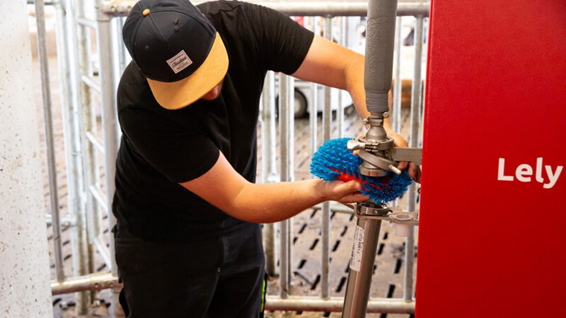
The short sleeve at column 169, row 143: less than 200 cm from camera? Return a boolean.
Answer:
False
